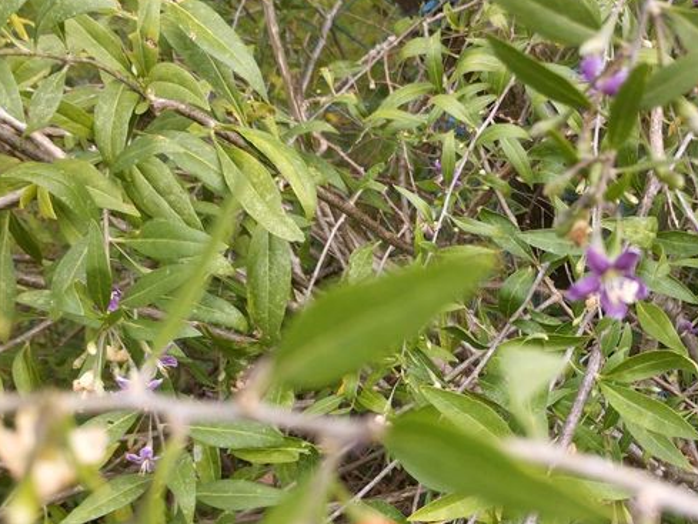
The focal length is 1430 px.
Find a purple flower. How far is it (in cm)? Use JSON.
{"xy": [611, 281], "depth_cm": 29.3}
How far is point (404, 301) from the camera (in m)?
0.215
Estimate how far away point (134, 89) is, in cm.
43.6
